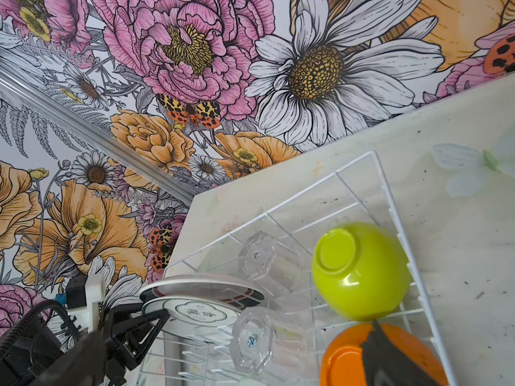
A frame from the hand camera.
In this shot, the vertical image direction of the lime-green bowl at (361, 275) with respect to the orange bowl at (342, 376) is up.
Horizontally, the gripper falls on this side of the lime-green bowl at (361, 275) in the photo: left
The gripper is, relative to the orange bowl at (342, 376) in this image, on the left.
